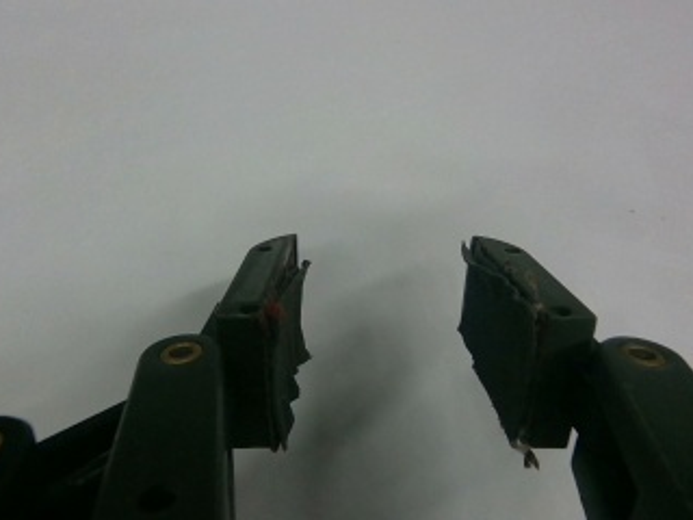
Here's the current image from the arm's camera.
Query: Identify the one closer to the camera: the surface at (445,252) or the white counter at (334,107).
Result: The nearer one is the surface at (445,252).
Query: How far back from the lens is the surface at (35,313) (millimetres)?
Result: The depth is 127 millimetres.
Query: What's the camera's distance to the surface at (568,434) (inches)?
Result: Close to 3.1 inches.
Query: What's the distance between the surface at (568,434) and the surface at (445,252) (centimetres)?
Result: About 7.2 centimetres.
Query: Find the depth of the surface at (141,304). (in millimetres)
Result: Close to 130 millimetres.
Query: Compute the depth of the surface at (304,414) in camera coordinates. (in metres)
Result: Its depth is about 0.118 metres.
